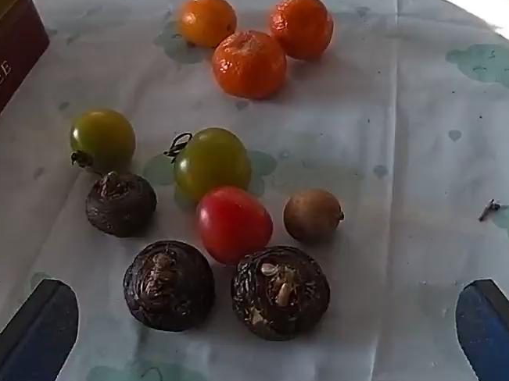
[request] If the arm must approach the small brown fruit located at (310,215) from the side without crossing over the tangerine located at (206,18) in the image, should it come from the left or right?
[reply] right
[request] If this photo were printed on clear film and viewed from the front, would the small brown fruit located at (310,215) be on the left or right of the tangerine located at (206,18)?
[reply] right
